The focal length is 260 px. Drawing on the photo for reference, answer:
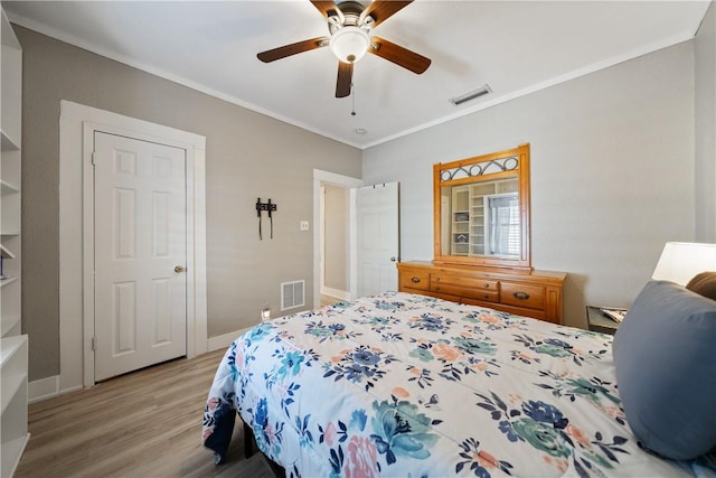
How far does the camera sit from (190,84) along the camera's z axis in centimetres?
258

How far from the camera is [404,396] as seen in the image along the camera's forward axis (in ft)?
2.85

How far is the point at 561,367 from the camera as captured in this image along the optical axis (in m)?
1.04

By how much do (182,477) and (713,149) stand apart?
361 cm

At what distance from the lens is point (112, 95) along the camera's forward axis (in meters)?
2.19

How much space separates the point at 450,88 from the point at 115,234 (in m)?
3.34

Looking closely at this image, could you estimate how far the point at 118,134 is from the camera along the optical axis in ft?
7.24

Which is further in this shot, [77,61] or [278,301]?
[278,301]

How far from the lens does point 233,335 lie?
2.89 meters

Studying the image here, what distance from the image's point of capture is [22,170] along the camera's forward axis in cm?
185

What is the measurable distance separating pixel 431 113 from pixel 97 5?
2976 mm

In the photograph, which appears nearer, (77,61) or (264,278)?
(77,61)

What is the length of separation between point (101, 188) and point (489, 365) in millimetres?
2962

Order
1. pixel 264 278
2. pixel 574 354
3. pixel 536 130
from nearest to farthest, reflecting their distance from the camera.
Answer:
pixel 574 354, pixel 536 130, pixel 264 278

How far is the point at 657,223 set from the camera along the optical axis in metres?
2.08

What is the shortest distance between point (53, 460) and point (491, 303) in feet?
10.7

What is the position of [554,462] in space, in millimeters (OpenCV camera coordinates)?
(462, 527, 621)

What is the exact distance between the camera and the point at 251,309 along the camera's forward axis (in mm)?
3051

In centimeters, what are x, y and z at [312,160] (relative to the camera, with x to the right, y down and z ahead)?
(-63, -108, 365)

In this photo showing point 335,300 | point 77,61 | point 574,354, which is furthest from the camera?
point 335,300

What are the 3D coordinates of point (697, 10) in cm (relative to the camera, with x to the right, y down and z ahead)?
(224, -151, 174)

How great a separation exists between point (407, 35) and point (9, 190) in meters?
2.89
